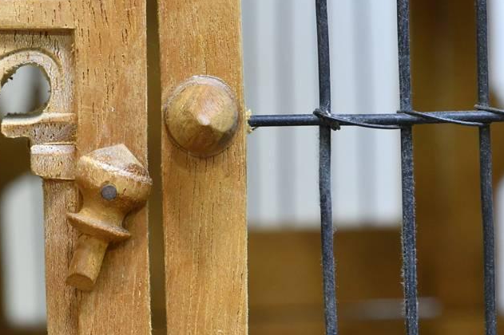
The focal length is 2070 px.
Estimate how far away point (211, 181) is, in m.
0.365
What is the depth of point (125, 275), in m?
0.361
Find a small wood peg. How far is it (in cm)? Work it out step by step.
Position in the image: (104, 207)
Edge pixels: (78, 289), (124, 146)
Apparent size = √((124 - 78)² + (289 - 146)²) = 150 px
Actual size ≈ 2.6 cm
Depth = focal length × actual size / apparent size = 2070 × 2.6 / 150 = 35.9 cm
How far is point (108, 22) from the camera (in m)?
0.364
